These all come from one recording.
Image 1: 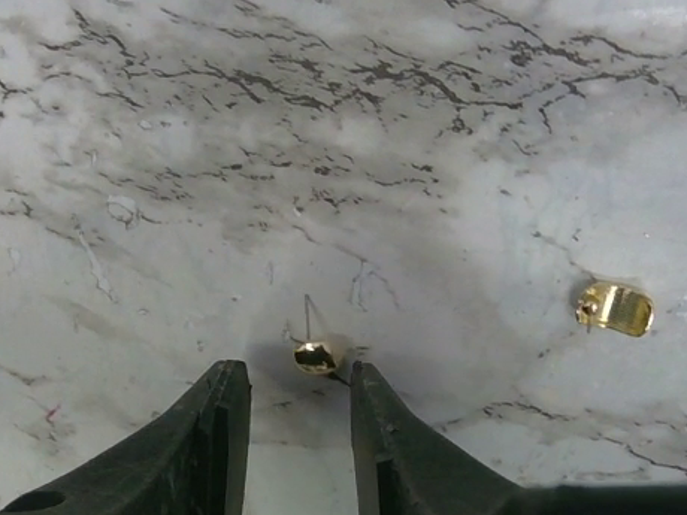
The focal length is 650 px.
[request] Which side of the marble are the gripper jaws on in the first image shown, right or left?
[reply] right
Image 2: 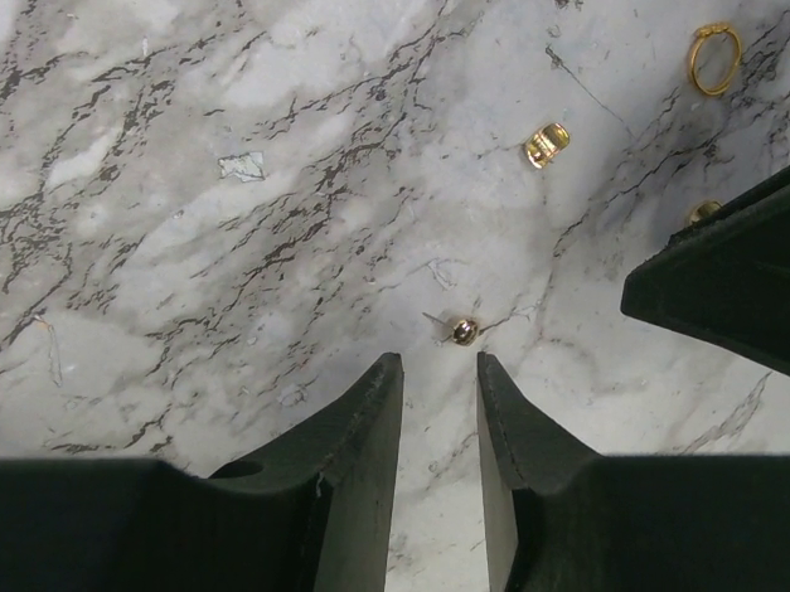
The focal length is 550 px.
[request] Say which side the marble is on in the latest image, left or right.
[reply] left
